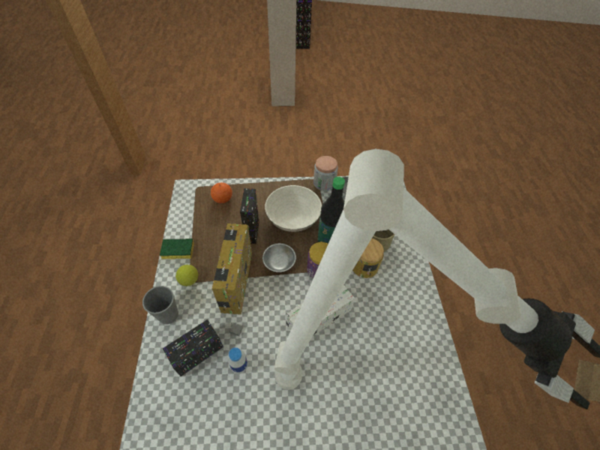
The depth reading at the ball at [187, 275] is one thousand thirty-two millimetres.
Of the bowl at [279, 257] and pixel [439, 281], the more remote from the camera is pixel [439, 281].
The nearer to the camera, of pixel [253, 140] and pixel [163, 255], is pixel [163, 255].
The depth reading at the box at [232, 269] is nine hundred thirty-nine millimetres.
